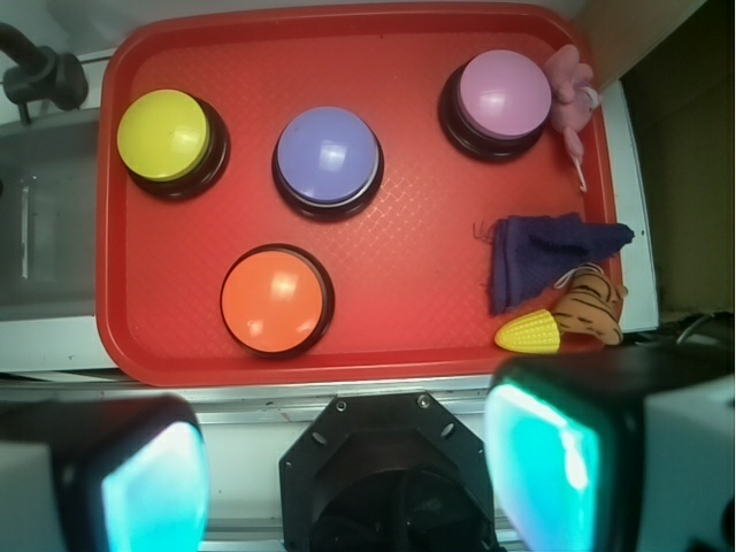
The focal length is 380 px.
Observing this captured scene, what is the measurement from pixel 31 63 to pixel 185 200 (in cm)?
15.3

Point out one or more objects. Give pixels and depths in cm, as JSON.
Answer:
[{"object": "red tray", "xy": [414, 289], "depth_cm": 29.6}, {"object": "yellow button", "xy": [167, 137], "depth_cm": 26.7}, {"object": "orange button", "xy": [273, 299], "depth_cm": 26.0}, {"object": "blue-purple button", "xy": [328, 156], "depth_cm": 26.6}]

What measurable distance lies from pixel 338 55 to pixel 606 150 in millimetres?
233

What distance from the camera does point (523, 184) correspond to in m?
0.303

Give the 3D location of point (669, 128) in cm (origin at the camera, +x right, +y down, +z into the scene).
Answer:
(27.2, -13.0, 29.4)

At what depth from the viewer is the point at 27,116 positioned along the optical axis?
0.992 feet

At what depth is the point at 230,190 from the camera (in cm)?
29.9

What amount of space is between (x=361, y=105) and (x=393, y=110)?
0.088 feet

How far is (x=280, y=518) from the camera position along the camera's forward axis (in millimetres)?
280

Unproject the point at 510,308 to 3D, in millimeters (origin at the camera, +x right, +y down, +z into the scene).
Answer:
(122, 21, 287)

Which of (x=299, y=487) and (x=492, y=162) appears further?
(x=492, y=162)

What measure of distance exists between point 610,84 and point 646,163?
0.250 ft

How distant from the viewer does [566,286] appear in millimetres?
289

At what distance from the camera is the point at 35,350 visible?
0.947 feet

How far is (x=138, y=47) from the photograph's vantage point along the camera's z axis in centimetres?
29.9

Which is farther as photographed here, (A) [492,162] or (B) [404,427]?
(A) [492,162]

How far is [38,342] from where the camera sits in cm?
28.9
